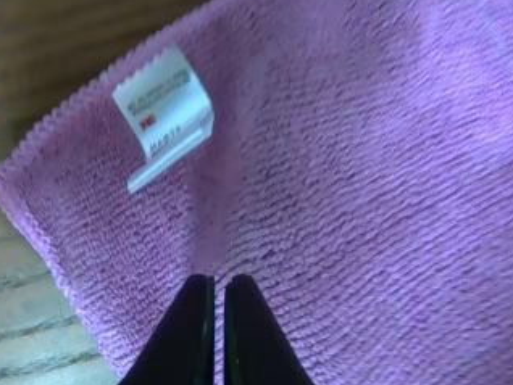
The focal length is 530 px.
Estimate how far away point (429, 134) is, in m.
0.133
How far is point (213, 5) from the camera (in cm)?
12.9
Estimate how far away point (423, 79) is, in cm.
13.3
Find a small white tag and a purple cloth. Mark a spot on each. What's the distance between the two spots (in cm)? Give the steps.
Small white tag: at (160, 97), depth ≈ 12.4 cm
Purple cloth: at (455, 179), depth ≈ 13.4 cm
Gap in the image plane ≈ 7.7 cm
Depth gap = 13.4 - 12.4 = 1.0 cm
Total distance = √(gap in the image plane² + depth gap²) = √(7.7² + 1.0²) = 7.8 cm
